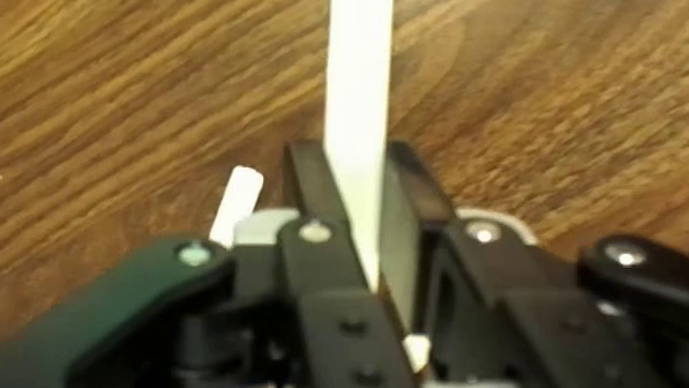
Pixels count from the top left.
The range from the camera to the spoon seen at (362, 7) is 160 mm.
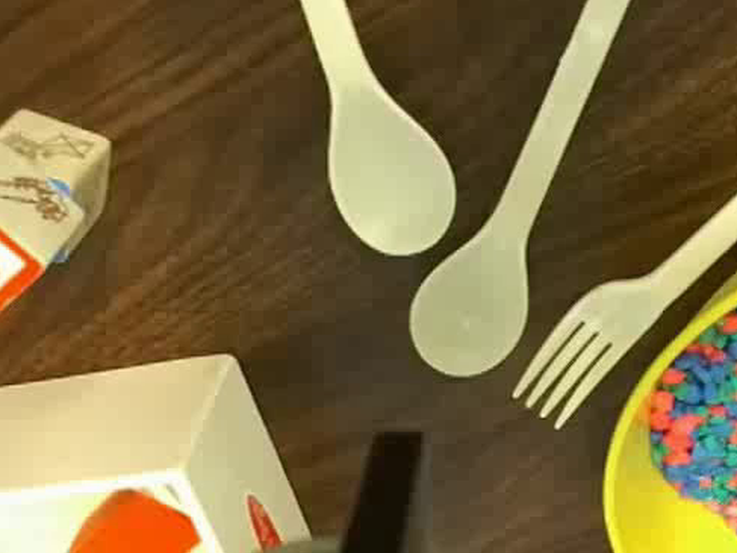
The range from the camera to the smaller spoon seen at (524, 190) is 334 mm.
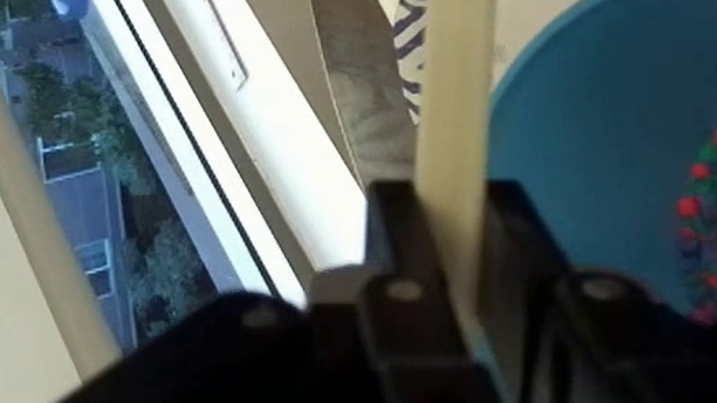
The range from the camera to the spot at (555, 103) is 248 mm.
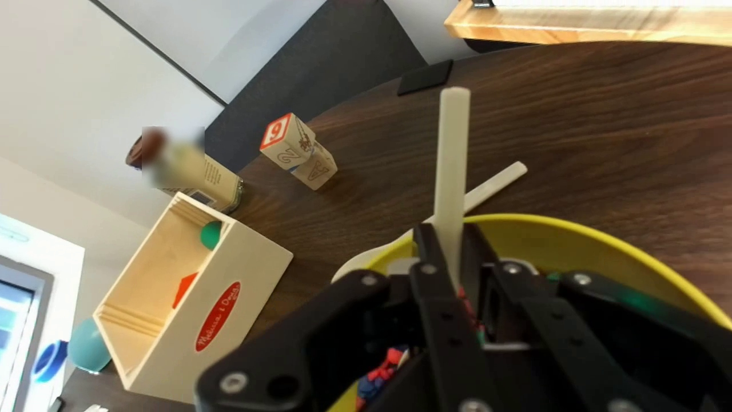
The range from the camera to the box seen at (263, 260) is 326 mm.
